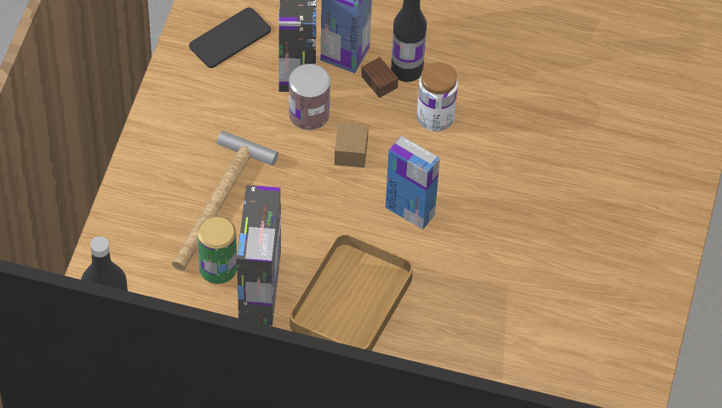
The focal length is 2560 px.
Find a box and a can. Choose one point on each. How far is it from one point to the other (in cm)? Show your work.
Box: at (295, 36), depth ≈ 455.2 cm
Can: at (309, 96), depth ≈ 455.3 cm
Difference in the image plane ≈ 10.9 cm
Depth difference = 455.3 − 455.2 = 0.1 cm
Distance = √(difference in the image plane² + depth difference²) = √(10.9² + 0.1²) = 10.9 cm
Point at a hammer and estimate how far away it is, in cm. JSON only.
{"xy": [224, 187], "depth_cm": 453.8}
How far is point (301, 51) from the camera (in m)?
4.59
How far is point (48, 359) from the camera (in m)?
4.11
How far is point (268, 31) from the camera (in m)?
4.76
